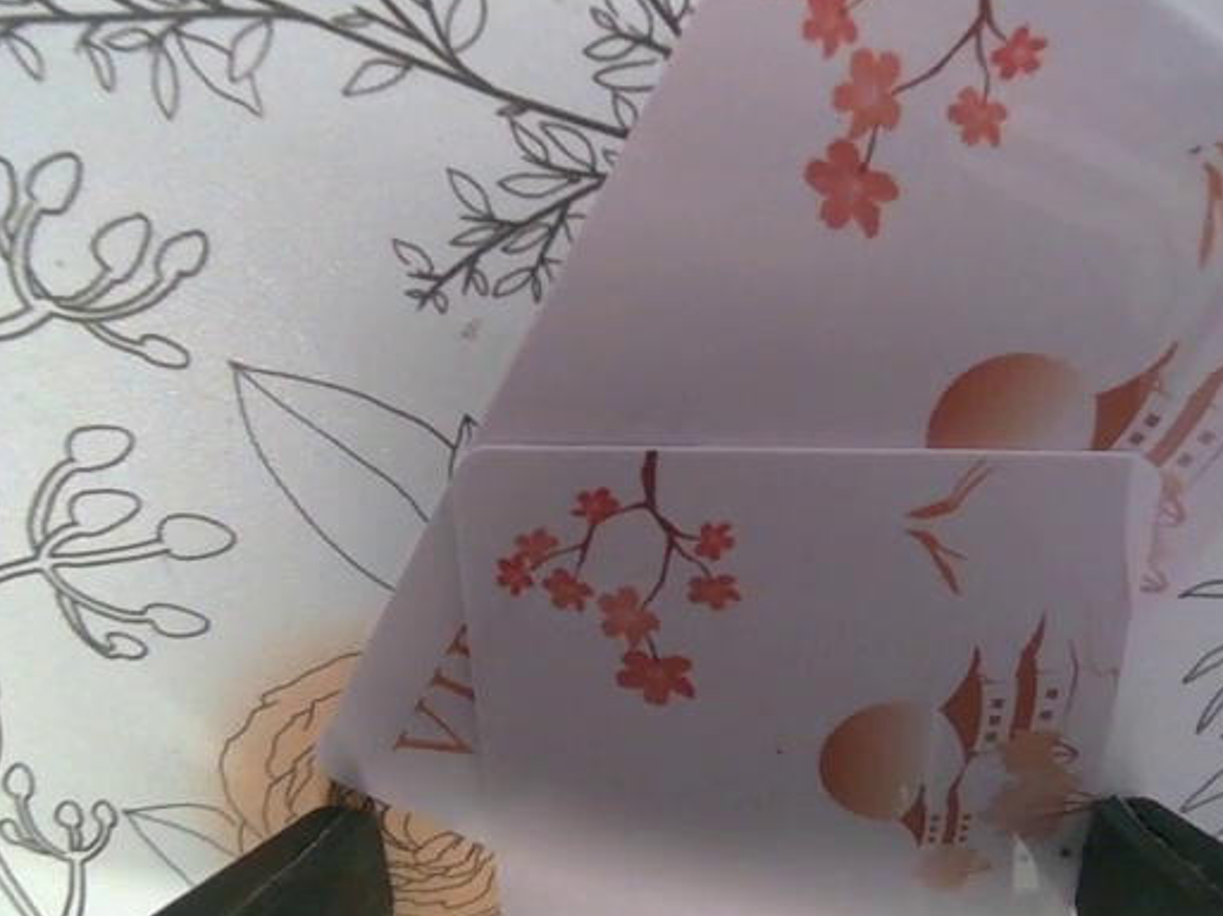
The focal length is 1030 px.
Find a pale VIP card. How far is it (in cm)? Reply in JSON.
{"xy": [799, 635], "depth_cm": 8.5}
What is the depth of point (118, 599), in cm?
8.4
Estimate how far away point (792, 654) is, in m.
0.09
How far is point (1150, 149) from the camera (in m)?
0.07
